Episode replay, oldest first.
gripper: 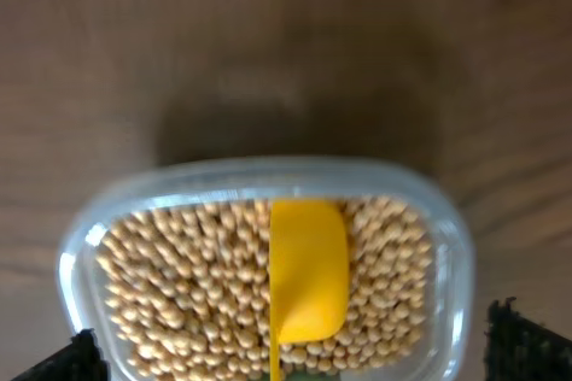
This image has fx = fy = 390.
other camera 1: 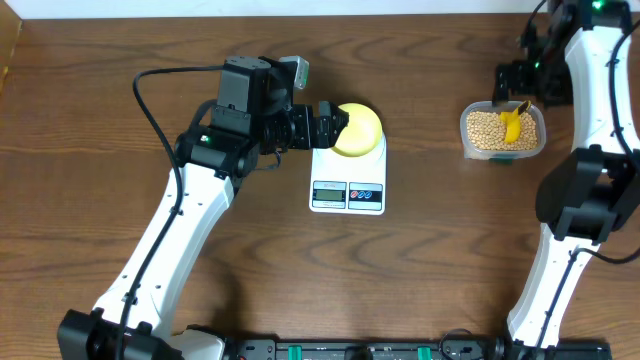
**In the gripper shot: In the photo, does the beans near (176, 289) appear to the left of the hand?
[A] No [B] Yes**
B

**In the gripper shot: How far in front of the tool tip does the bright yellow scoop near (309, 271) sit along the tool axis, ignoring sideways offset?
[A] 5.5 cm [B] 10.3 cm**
A

